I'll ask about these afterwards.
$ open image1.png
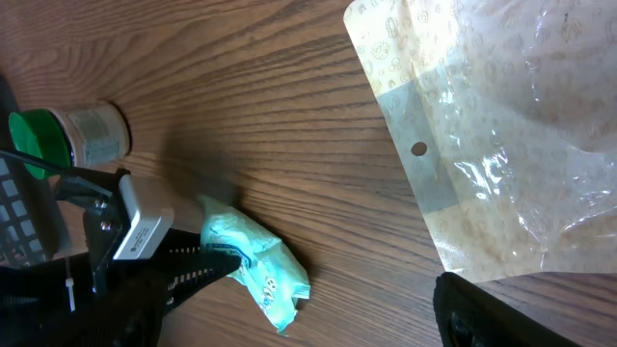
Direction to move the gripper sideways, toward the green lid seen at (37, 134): left.
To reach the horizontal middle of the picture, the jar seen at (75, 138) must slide right.
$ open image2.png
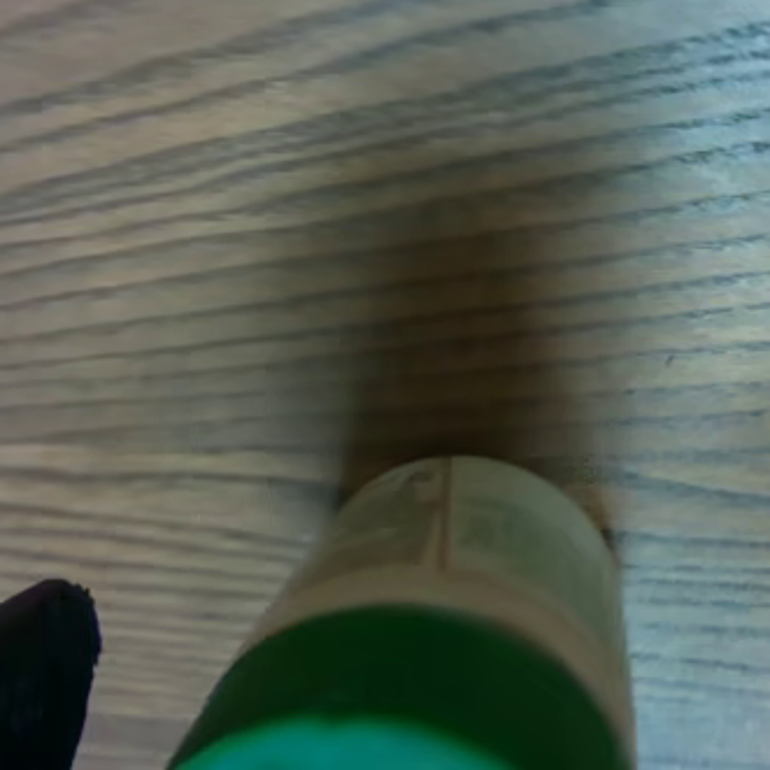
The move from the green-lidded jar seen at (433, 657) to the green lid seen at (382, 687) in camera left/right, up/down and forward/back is 6 millimetres to the left, 1 millimetre down and 6 millimetres back.
